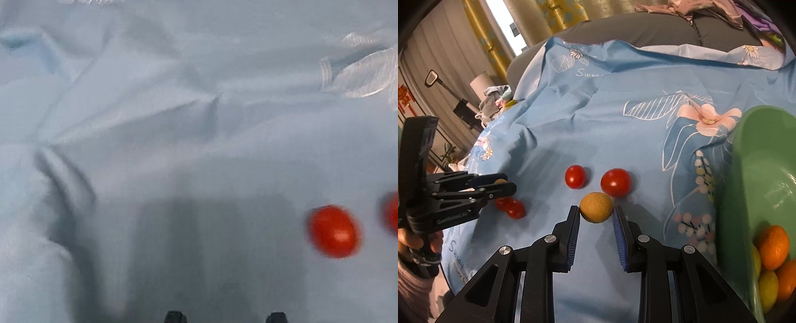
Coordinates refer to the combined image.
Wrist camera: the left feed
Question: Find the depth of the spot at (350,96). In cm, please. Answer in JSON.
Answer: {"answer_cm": 24.6}

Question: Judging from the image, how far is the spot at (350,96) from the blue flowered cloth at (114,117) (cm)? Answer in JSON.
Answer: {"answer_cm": 16.8}

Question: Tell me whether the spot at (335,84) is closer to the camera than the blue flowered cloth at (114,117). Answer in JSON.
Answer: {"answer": false}

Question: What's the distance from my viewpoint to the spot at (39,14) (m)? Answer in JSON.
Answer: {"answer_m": 0.353}

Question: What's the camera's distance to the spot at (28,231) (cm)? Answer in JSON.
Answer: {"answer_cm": 15.5}

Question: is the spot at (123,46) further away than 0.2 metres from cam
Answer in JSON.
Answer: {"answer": true}

